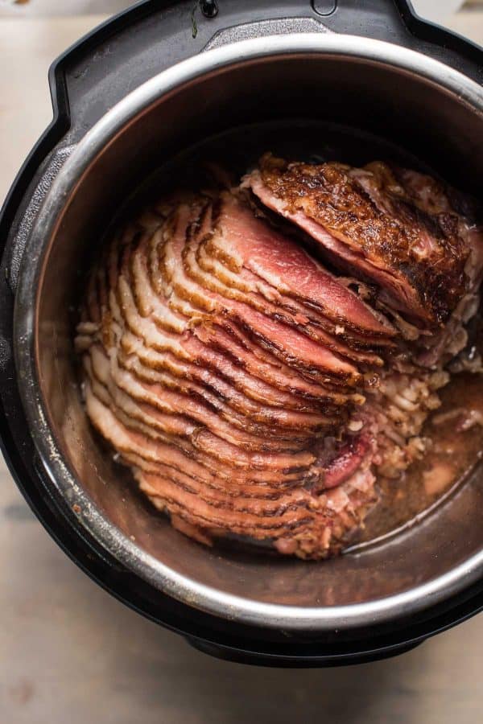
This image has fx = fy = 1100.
The scene depth at the glazed ham at [375, 228] is 17.7 inches.
The distance of the spot at [205, 283] from the glazed ham at [375, 228] is about 2.9 inches.
The distance from the camera to the spot at [205, 283] is 17.8 inches.
The real-world distance between the spot at [110, 109] and the spot at [184, 334] is approximately 3.7 inches.
